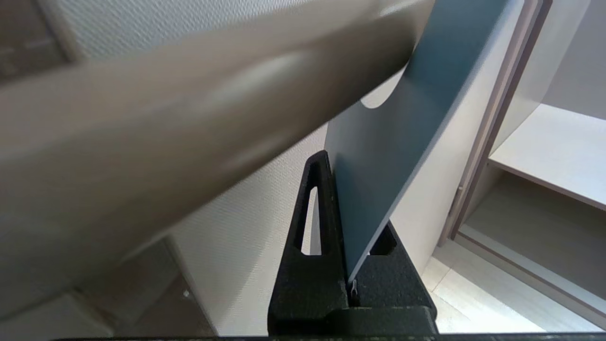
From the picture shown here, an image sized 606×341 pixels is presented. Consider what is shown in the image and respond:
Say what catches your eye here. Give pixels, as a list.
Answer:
- handle [190,128]
- sign [388,157]

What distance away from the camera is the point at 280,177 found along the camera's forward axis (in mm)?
225

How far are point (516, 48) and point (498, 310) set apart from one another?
2.531 ft

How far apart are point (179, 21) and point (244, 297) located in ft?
0.713

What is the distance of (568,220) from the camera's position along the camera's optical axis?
1112mm

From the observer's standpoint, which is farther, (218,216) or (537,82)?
(537,82)

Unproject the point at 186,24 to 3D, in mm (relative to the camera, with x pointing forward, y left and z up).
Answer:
(142, 53, 69)

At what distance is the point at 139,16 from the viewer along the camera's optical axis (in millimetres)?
127

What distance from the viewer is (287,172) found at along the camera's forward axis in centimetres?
22.9

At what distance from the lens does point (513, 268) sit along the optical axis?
1021mm

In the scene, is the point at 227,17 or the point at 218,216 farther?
the point at 218,216

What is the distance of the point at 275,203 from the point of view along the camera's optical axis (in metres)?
0.237

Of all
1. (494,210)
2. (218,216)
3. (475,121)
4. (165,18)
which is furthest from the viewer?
(494,210)

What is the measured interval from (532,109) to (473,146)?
1.416 feet

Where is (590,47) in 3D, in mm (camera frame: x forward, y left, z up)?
(978, -916, 401)

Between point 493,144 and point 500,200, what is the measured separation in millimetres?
440

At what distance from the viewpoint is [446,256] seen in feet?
3.638

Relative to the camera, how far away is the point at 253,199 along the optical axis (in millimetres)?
216
